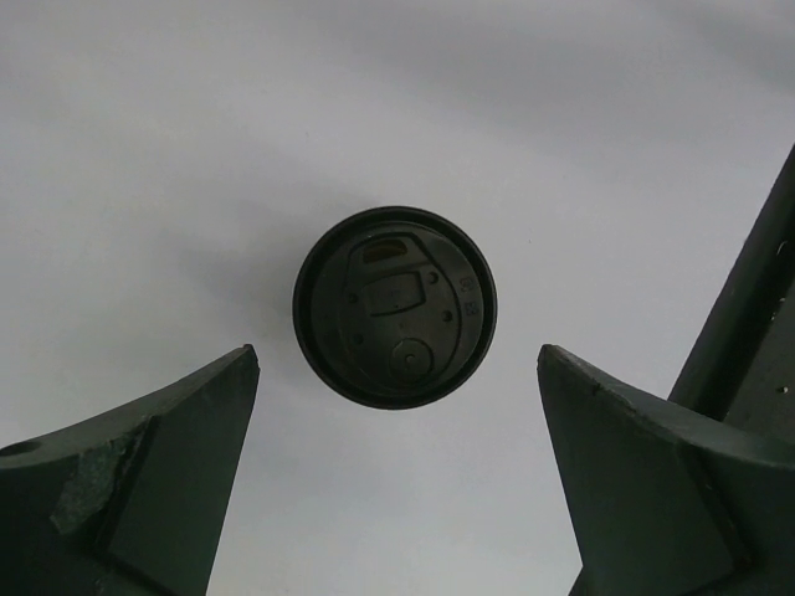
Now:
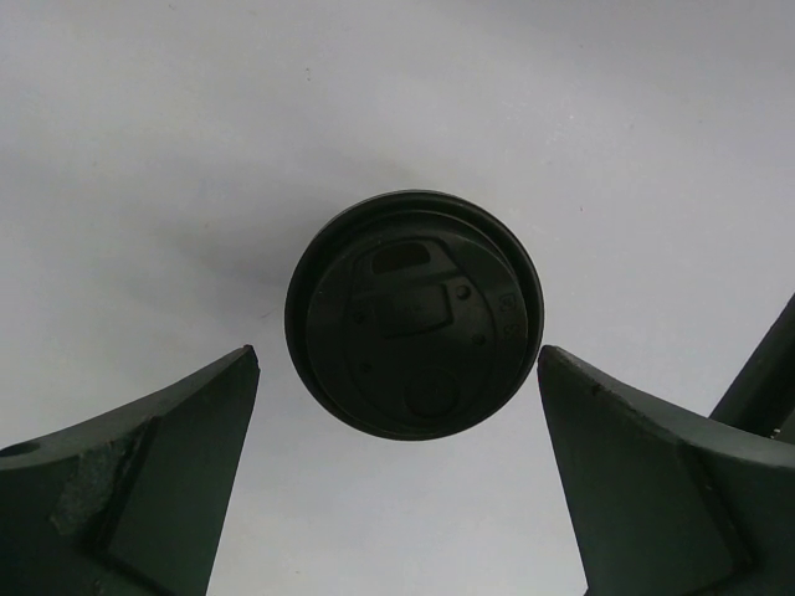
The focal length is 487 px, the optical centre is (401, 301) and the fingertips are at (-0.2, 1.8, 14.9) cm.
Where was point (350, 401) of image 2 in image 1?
[346, 365]
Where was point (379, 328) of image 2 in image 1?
[369, 305]
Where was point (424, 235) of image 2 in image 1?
[401, 231]
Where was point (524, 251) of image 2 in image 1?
[479, 251]
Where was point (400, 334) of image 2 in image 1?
[385, 310]
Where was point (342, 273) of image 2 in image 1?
[340, 261]
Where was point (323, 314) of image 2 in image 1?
[325, 295]
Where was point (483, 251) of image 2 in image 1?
[447, 244]
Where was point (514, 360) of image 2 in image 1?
[475, 331]
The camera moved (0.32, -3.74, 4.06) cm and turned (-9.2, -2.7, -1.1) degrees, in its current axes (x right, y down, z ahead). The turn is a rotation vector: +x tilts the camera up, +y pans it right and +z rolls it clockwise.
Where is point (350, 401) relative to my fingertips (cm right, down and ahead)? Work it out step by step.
Same point in image 1: (346, 365)
Lens distortion: small
With the camera's turn undone = (346, 365) rotated by (9.2, 2.7, 1.1) degrees = (369, 285)
Disparity in y = 285 - 401 = -116 px
Pixels from centre = 285 - 301 = -16 px
Depth = (focal length * move down - pixels from centre * move ahead) / disparity = (487 * (-3.74) - (-16) * 4.06) / (-116) = (-1821.38 - (-64.96)) / (-116) = -1756.42 / (-116) = 15.1 cm
Right of the camera = (x - centre x) * depth / focal length = (350 - 401) * 15.1 / 487 = -1.6 cm
Down from the camera = (y - centre y) * depth / focal length = (401 - 301) * 15.1 / 487 = 3.1 cm
From the fingertips = (right, down, depth) - fingertips = (-1.6, 3.1, 15.1) - (-0.2, 1.8, 14.9) = (-1.4, 1.3, 0.2) cm
If I closed now, would that point be between the fingertips? maybe
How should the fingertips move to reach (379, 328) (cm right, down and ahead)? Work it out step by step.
Same point in image 1: (369, 305)
Lens distortion: small
With the camera's turn undone = (369, 305) rotated by (9.2, 2.7, 1.1) degrees = (392, 226)
Disparity in y = 226 - 328 = -102 px
Pixels from centre = 226 - 301 = -75 px
Depth = (focal length * move down - pixels from centre * move ahead) / disparity = (487 * (-3.74) - (-75) * 4.06) / (-102) = (-1821.38 - (-304.5)) / (-102) = -1516.88 / (-102) = 14.9 cm
Right of the camera = (x - centre x) * depth / focal length = (379 - 401) * 14.9 / 487 = -0.7 cm
Down from the camera = (y - centre y) * depth / focal length = (328 - 301) * 14.9 / 487 = 0.8 cm
From the fingertips = (right, down, depth) - fingertips = (-0.7, 0.8, 14.9) - (-0.2, 1.8, 14.9) = (-0.5, -1.0, 0.0) cm
If I closed now, would that point be between the fingertips? maybe
